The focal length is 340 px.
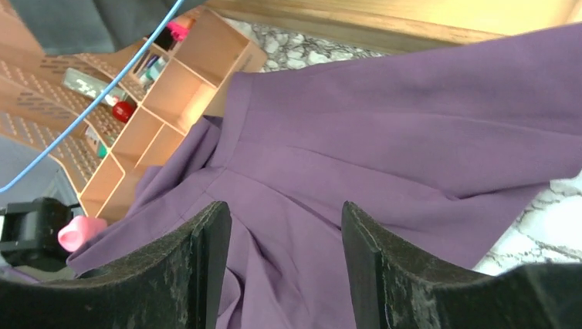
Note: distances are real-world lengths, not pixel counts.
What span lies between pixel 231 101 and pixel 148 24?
132mm

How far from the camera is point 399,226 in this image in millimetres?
296

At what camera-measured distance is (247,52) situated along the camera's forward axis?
468 mm

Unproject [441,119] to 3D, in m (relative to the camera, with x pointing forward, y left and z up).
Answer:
(0.295, -0.135, 0.041)

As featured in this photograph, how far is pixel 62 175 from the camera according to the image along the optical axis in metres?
0.70

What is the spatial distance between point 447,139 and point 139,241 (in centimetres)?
35.5

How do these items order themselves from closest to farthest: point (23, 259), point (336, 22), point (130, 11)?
point (130, 11) → point (336, 22) → point (23, 259)

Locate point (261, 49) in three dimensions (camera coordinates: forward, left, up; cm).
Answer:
(51.0, 4.5, 17.5)

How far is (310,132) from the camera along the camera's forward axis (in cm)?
38.1

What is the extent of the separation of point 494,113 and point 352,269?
226mm

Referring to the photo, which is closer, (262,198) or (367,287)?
(367,287)

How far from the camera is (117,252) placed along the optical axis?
1.282ft

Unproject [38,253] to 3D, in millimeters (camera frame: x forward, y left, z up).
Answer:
(422, 318, -112)

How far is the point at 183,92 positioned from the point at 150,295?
0.46 metres

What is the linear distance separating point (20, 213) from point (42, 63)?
0.955 feet

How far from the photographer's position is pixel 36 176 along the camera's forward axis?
2.285ft

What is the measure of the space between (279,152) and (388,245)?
0.31m

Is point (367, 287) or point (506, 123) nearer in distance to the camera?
point (367, 287)

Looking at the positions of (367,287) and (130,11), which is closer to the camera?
(367,287)

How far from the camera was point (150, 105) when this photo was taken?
0.47 metres

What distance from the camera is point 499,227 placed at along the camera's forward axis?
26.6 cm

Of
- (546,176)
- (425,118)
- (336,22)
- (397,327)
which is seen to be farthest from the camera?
(336,22)

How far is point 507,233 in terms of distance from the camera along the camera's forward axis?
11.00 inches
